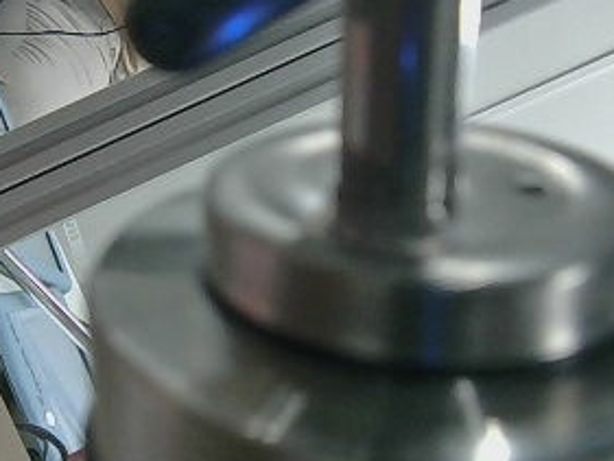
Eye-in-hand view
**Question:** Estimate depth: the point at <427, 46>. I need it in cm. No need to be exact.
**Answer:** 15 cm.

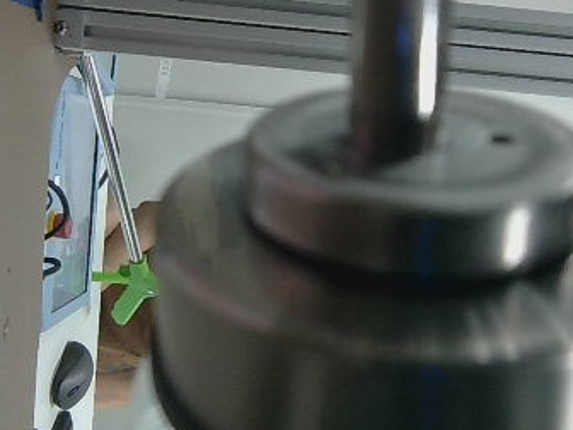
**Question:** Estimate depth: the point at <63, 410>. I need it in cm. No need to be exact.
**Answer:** 114 cm.

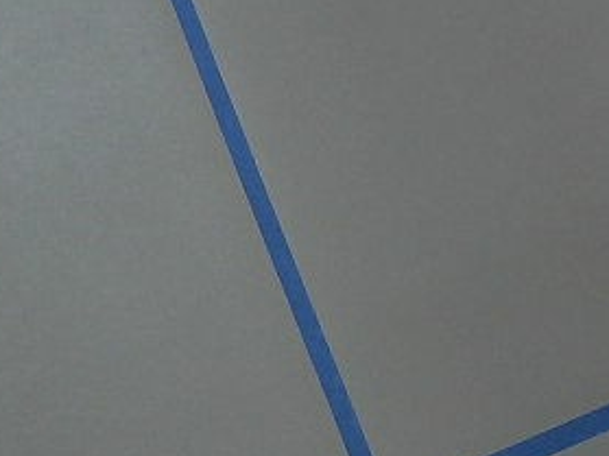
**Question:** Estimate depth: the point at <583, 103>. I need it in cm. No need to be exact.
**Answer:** 43 cm.

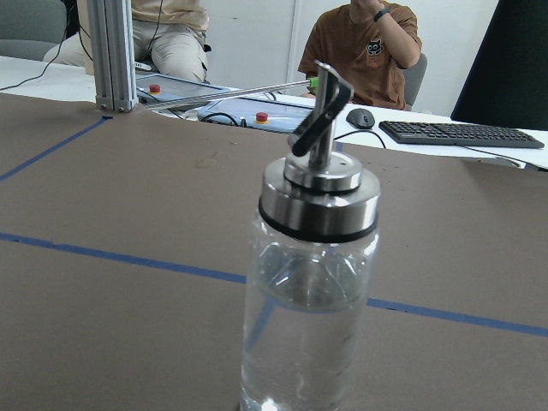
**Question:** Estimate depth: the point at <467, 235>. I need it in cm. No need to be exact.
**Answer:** 46 cm.

